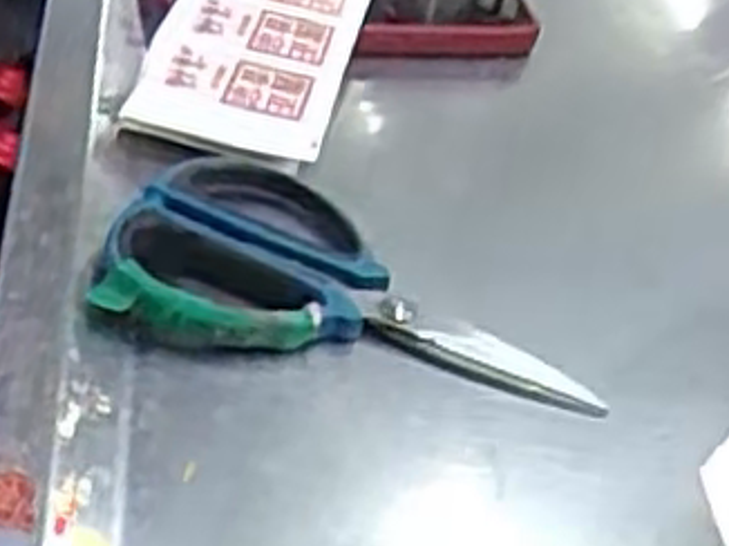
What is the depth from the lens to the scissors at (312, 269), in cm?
47.6
